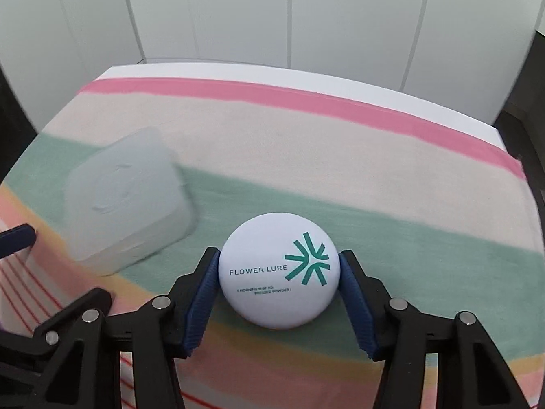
What's the minimum gripper opening that fits around the white round compact at [276, 280] (centimetres)?
5.4
Which object has the greater depth, the striped cloth at [398, 161] or the white round compact at [276, 280]?
striped cloth
